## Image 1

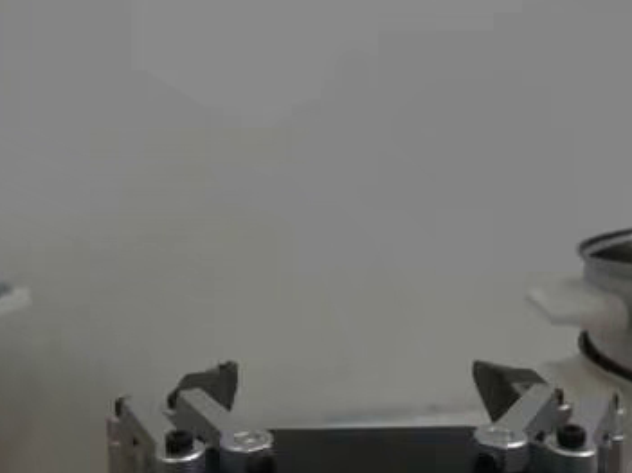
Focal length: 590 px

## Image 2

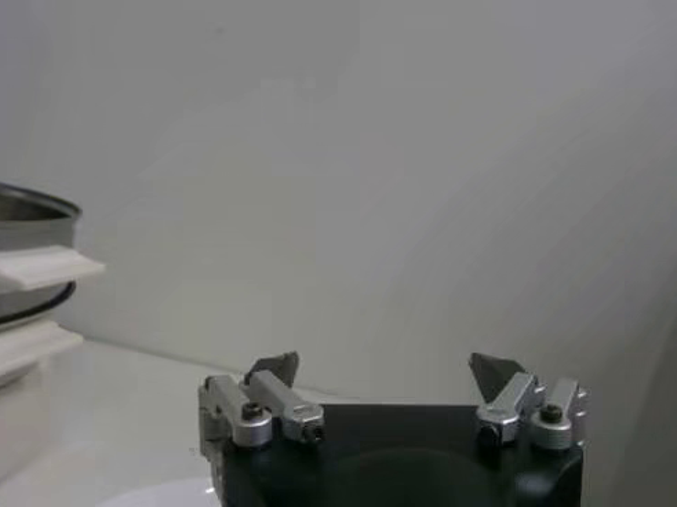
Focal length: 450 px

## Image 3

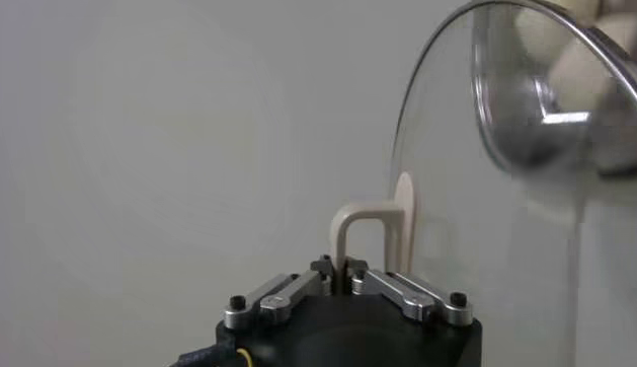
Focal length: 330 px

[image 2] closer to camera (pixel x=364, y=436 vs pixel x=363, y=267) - pixel x=364, y=436
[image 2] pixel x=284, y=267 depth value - 25.7 inches
